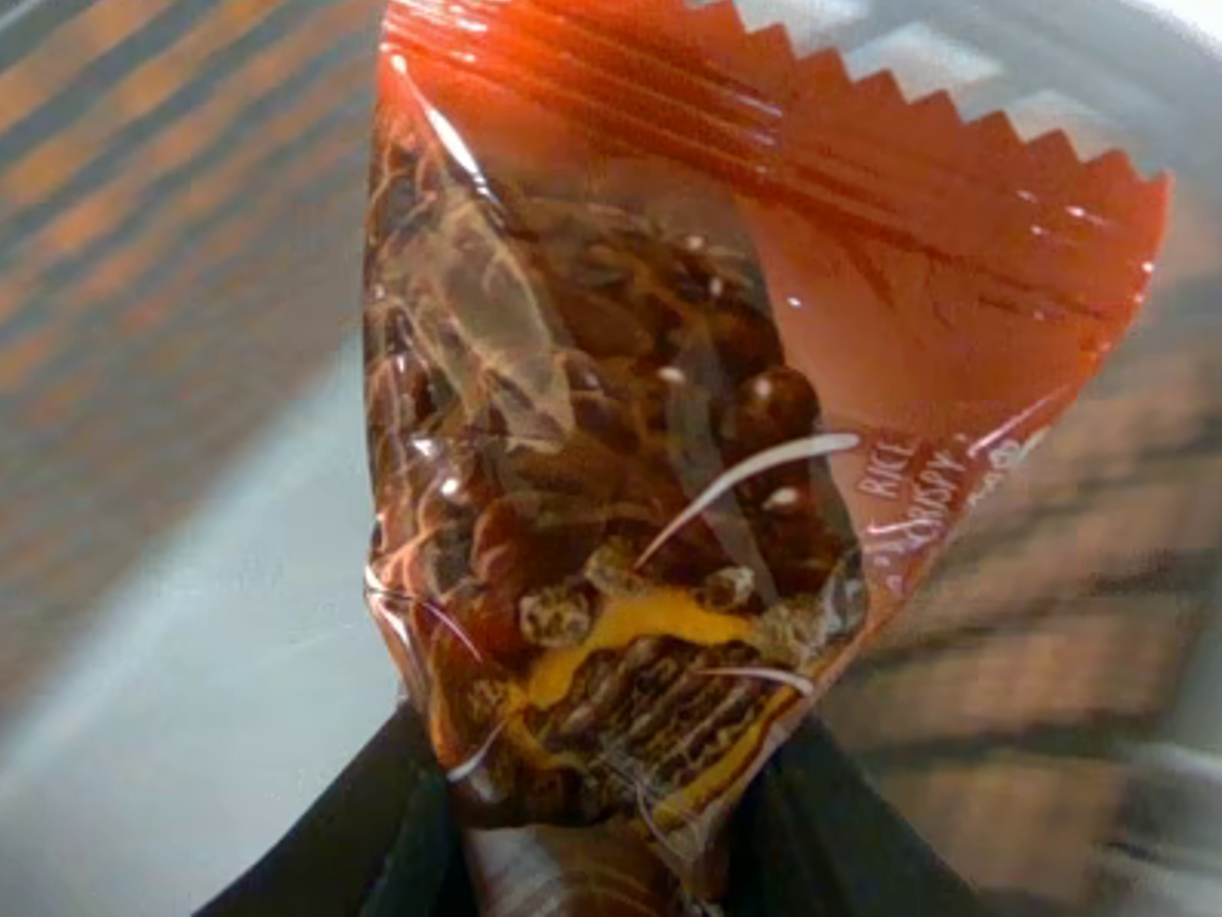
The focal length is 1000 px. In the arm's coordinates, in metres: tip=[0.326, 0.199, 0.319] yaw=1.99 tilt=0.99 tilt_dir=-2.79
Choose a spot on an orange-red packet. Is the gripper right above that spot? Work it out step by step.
Orange-red packet: pixel (752, 296)
Where the gripper would land: (583, 717)
Error right in the picture: about 0.008 m
Error up in the picture: about 0.024 m
Picture right, in the arm's axes = (cos(yaw), sin(yaw)) = (cos(1.99), sin(1.99)) = (-0.407, 0.913)
Picture up, in the arm's axes = (-sin(yaw), cos(yaw)) = (-0.913, -0.407)
Move = error right * picture right + error up * picture up = 0.008 * (-0.407, 0.913) + 0.024 * (-0.913, -0.407) = (-0.025, -0.002) m
Goal = tip + move = (0.326, 0.199) + (-0.025, -0.002) = (0.301, 0.197) m
Distance to move = sqrt((-0.025)^2 + (-0.002)^2) = 0.025 m
Lined up (within 0.02 m)? 0.025 >= 0.02, so no
